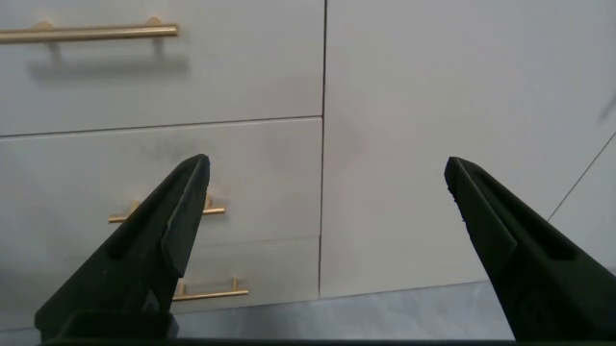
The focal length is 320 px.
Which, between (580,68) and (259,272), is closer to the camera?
(580,68)

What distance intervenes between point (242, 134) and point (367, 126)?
0.489 ft

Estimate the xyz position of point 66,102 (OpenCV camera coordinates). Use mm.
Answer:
(-238, -68, 310)

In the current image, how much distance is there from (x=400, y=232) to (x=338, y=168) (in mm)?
213

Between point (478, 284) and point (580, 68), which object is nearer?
point (580, 68)

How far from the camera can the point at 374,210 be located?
50.3cm

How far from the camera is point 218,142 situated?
0.368 m

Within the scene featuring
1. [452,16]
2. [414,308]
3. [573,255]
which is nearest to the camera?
[573,255]

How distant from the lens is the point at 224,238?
503 millimetres

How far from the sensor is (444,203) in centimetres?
51.5

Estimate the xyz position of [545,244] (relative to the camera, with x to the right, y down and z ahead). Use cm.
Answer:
(6.2, 1.9, 8.1)

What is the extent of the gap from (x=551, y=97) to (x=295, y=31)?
12.75 inches

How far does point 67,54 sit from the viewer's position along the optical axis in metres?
0.280

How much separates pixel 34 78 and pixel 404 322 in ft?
2.505

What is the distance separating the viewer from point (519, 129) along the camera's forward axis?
1.362 feet

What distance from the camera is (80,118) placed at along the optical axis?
12.82 inches

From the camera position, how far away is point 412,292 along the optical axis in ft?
2.448

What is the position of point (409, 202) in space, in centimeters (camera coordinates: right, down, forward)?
(16.3, 5.0, 49.9)

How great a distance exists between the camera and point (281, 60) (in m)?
0.310

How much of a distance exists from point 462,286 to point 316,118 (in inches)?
24.60

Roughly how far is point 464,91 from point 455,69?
3.6cm

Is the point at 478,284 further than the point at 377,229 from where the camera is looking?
Yes

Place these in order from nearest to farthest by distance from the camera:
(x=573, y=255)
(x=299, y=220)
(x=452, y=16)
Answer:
(x=573, y=255) < (x=452, y=16) < (x=299, y=220)
